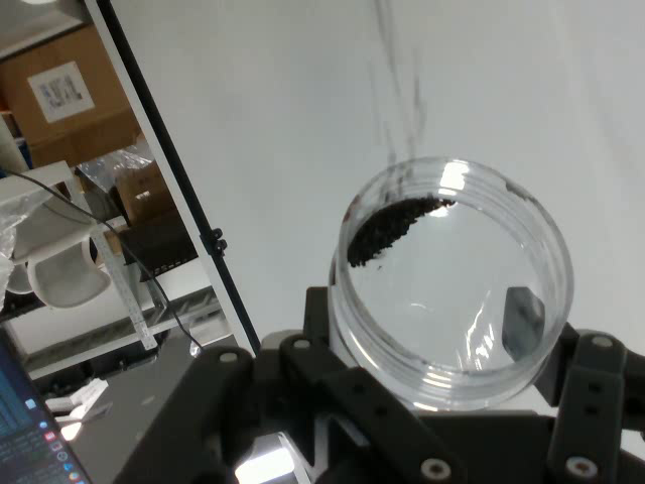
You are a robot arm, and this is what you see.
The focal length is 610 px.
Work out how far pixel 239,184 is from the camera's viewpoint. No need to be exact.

1.14 meters

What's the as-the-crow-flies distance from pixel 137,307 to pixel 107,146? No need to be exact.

2.16 meters

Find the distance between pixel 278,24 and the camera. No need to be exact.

1.07 meters

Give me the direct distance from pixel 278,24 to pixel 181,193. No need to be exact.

0.35 meters

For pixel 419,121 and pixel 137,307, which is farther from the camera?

Pixel 137,307

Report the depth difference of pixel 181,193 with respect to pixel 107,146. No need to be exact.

-0.29 meters

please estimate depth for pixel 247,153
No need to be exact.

1.12 meters

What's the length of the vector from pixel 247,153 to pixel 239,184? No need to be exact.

0.06 meters

